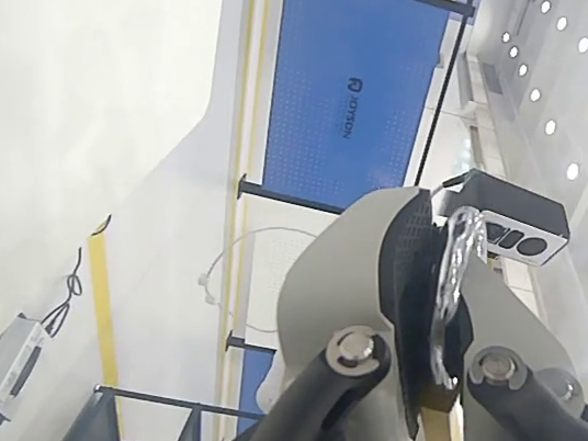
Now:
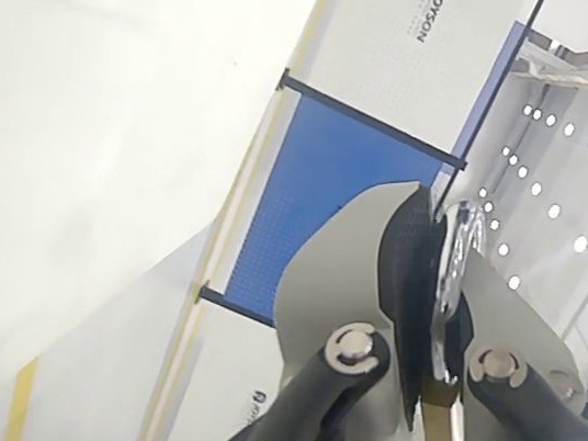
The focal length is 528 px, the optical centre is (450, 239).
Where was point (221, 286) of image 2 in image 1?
[257, 178]
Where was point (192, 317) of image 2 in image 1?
[238, 211]
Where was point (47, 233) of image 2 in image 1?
[23, 154]
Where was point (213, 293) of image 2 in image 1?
[251, 185]
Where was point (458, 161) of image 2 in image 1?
[466, 8]
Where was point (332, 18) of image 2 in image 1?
out of view
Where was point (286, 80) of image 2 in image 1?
out of view
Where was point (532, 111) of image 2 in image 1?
out of view
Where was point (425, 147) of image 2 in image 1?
out of view
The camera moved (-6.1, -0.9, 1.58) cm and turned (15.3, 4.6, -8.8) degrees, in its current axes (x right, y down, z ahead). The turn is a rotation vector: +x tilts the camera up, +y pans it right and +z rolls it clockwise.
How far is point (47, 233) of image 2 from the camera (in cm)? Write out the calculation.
Same point in image 1: (23, 154)
Lens distortion: too large to triangulate
Depth ≈ 29.7 cm
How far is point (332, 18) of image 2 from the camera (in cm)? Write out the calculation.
Same point in image 1: out of view, so can't triangulate
Depth ≈ 284.6 cm
